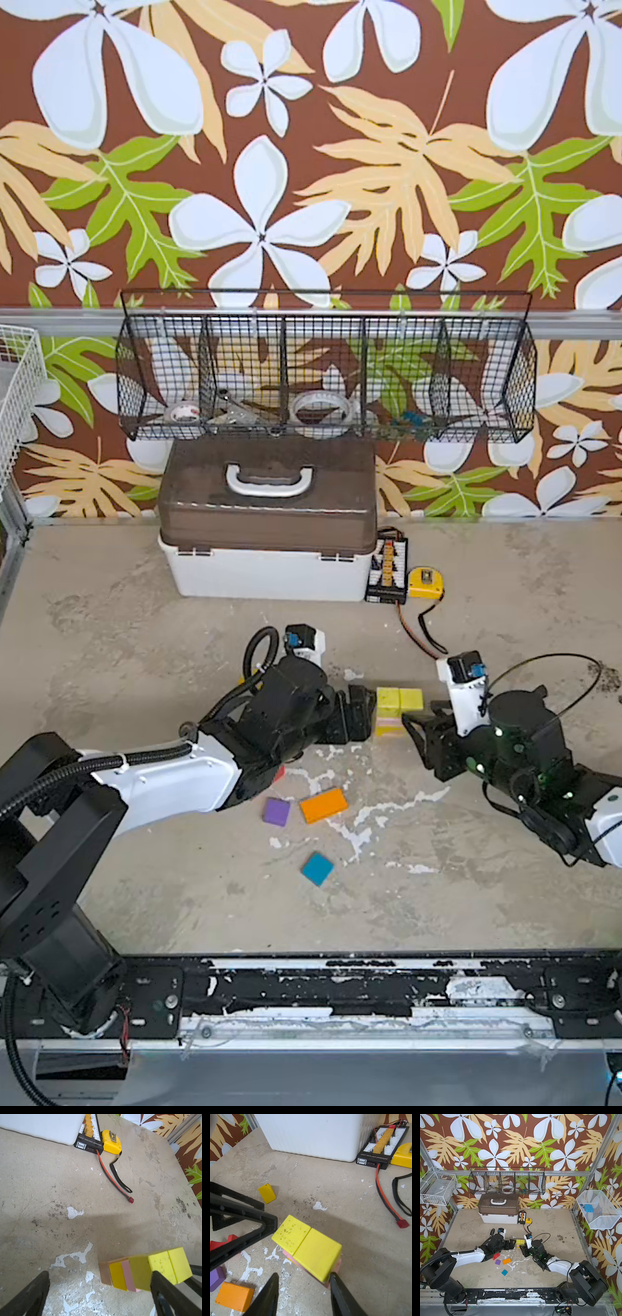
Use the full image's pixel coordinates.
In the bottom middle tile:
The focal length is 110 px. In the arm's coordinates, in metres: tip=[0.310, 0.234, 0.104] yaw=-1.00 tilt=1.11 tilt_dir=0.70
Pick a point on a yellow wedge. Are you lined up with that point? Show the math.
Yellow wedge: at (267, 1195)
Spot straight below the gripper: (318, 1289)
Error right in the picture ≈ -0.112 m
Error up in the picture ≈ 0.191 m
Picture right, in the arm's axes = (cos(yaw), sin(yaw)) = (cos(-1.00), sin(-1.00)) = (0.540, -0.841)
Picture up, in the arm's axes = (-sin(yaw), cos(yaw)) = (0.841, 0.540)
Move = error right × picture right + error up × picture up = -0.112 × (0.540, -0.841) + 0.191 × (0.841, 0.540) = (0.100, 0.197) m
New position = tip + move = (0.310, 0.234) + (0.100, 0.197) = (0.410, 0.431) m
Length of the move = √(0.100² + 0.197²) = 0.221 m
Lined up (within 0.02 m)? 0.221 ≥ 0.02, so no
